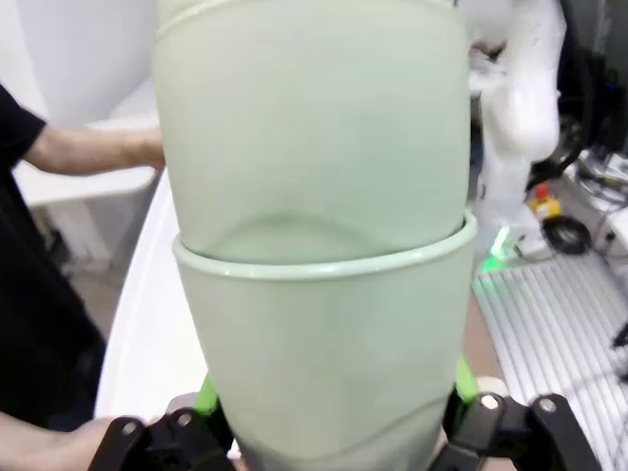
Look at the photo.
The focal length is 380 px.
What's the camera's distance to the spot at x=64, y=2?
a) 1.46 m b) 0.88 m c) 0.53 m
Answer:
a) 1.46 m
How much distance separates the camera from the spot at x=134, y=80?
a) 2.45 m b) 1.48 m c) 0.89 m d) 4.06 m
Answer:
a) 2.45 m
From this vantage point, how far off is the spot at x=471, y=227?
a) 0.01 m b) 0.09 m c) 0.02 m d) 0.04 m
Answer:
b) 0.09 m
